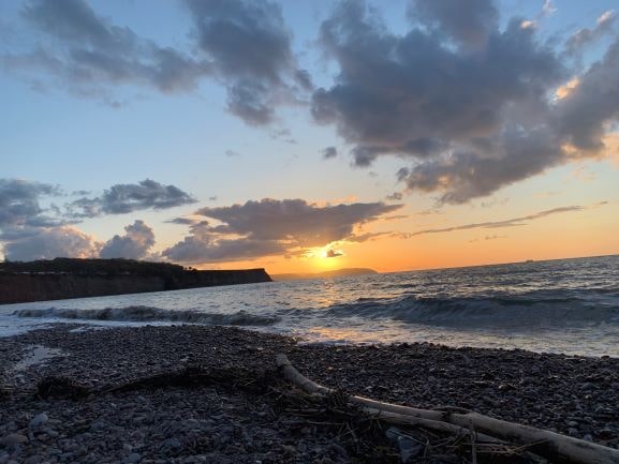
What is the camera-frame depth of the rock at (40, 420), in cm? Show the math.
Opposite edges: (29, 425), (48, 415)
Physical span across the view ≈ 26.1 cm
Span in the image = sqrt((48 - 29)^2 + (425 - 415)^2) = 21 px
Focal length ≈ 440 px
Depth = focal length * physical span / span in the image = 440 * 26.1 / 21 = 546.9 cm
